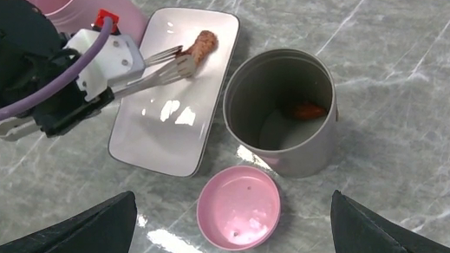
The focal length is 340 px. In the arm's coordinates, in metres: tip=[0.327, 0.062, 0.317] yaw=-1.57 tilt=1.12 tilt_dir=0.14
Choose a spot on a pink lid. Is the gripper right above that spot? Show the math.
Pink lid: at (238, 208)
Spot straight below the gripper: (308, 224)
Error right in the picture ≈ -0.092 m
Error up in the picture ≈ 0.022 m
Picture right, in the arm's axes = (cos(yaw), sin(yaw)) = (cos(-1.57), sin(-1.57)) = (0.001, -1.000)
Picture up, in the arm's axes = (-sin(yaw), cos(yaw)) = (1.000, 0.001)
Move = error right · picture right + error up · picture up = -0.092 · (0.001, -1.000) + 0.022 · (1.000, 0.001) = (0.022, 0.092) m
New position = tip + move = (0.327, 0.062) + (0.022, 0.092) = (0.349, 0.154) m
Distance to move = √(0.022² + 0.092²) = 0.095 m
Lined up (within 0.02 m)? 0.095 ≥ 0.02, so no
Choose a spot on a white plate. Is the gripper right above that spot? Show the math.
White plate: at (167, 116)
Spot straight below the gripper: (308, 224)
Error right in the picture ≈ -0.199 m
Error up in the picture ≈ 0.159 m
Picture right, in the arm's axes = (cos(yaw), sin(yaw)) = (cos(-1.57), sin(-1.57)) = (0.001, -1.000)
Picture up, in the arm's axes = (-sin(yaw), cos(yaw)) = (1.000, 0.001)
Move = error right · picture right + error up · picture up = -0.199 · (0.001, -1.000) + 0.159 · (1.000, 0.001) = (0.159, 0.199) m
New position = tip + move = (0.327, 0.062) + (0.159, 0.199) = (0.486, 0.261) m
Distance to move = √(0.159² + 0.199²) = 0.255 m
Lined up (within 0.02 m)? 0.255 ≥ 0.02, so no
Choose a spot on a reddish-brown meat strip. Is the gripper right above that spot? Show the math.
Reddish-brown meat strip: at (202, 42)
Spot straight below the gripper: (308, 224)
Error right in the picture ≈ -0.136 m
Error up in the picture ≈ 0.257 m
Picture right, in the arm's axes = (cos(yaw), sin(yaw)) = (cos(-1.57), sin(-1.57)) = (0.001, -1.000)
Picture up, in the arm's axes = (-sin(yaw), cos(yaw)) = (1.000, 0.001)
Move = error right · picture right + error up · picture up = -0.136 · (0.001, -1.000) + 0.257 · (1.000, 0.001) = (0.257, 0.136) m
New position = tip + move = (0.327, 0.062) + (0.257, 0.136) = (0.584, 0.198) m
Distance to move = √(0.257² + 0.136²) = 0.291 m
Lined up (within 0.02 m)? 0.291 ≥ 0.02, so no
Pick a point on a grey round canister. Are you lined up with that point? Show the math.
Grey round canister: at (282, 139)
Spot straight below the gripper: (308, 224)
Error right in the picture ≈ -0.030 m
Error up in the picture ≈ 0.112 m
Picture right, in the arm's axes = (cos(yaw), sin(yaw)) = (cos(-1.57), sin(-1.57)) = (0.001, -1.000)
Picture up, in the arm's axes = (-sin(yaw), cos(yaw)) = (1.000, 0.001)
Move = error right · picture right + error up · picture up = -0.030 · (0.001, -1.000) + 0.112 · (1.000, 0.001) = (0.112, 0.030) m
New position = tip + move = (0.327, 0.062) + (0.112, 0.030) = (0.439, 0.092) m
Distance to move = √(0.112² + 0.030²) = 0.116 m
Lined up (within 0.02 m)? 0.116 ≥ 0.02, so no
